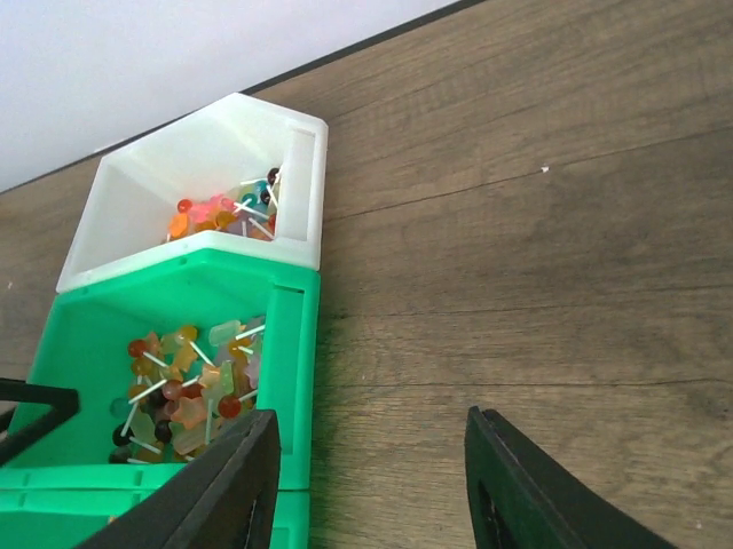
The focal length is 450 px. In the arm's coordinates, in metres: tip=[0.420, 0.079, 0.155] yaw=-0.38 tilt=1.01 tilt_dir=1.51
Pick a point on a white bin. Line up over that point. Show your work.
White bin: pixel (227, 143)
Spot straight below the gripper: (506, 479)
Error right in the image ≈ -0.162 m
Error up in the image ≈ 0.229 m
Image right, in the arm's axes = (cos(yaw), sin(yaw)) = (cos(-0.38), sin(-0.38)) = (0.929, -0.371)
Image up, in the arm's axes = (-sin(yaw), cos(yaw)) = (0.371, 0.929)
Move = error right × image right + error up × image up = -0.162 × (0.929, -0.371) + 0.229 × (0.371, 0.929) = (-0.066, 0.273) m
Goal = tip + move = (0.420, 0.079) + (-0.066, 0.273) = (0.354, 0.352) m
Distance to move = √((-0.066)² + 0.273²) = 0.281 m
Lined up before the move (within 0.02 m)? 0.281 ≥ 0.02, so no
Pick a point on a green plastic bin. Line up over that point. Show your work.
Green plastic bin: pixel (204, 288)
Spot straight below the gripper: (506, 479)
Error right in the image ≈ -0.156 m
Error up in the image ≈ 0.107 m
Image right, in the arm's axes = (cos(yaw), sin(yaw)) = (cos(-0.38), sin(-0.38)) = (0.929, -0.371)
Image up, in the arm's axes = (-sin(yaw), cos(yaw)) = (0.371, 0.929)
Move = error right × image right + error up × image up = -0.156 × (0.929, -0.371) + 0.107 × (0.371, 0.929) = (-0.105, 0.157) m
Goal = tip + move = (0.420, 0.079) + (-0.105, 0.157) = (0.315, 0.236) m
Distance to move = √((-0.105)² + 0.157²) = 0.189 m
Lined up before the move (within 0.02 m)? 0.189 ≥ 0.02, so no
